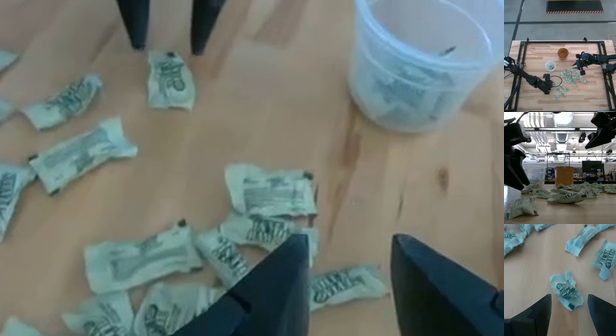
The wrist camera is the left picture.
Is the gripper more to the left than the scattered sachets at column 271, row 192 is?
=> no
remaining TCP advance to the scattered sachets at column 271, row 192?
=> 0.160 meters
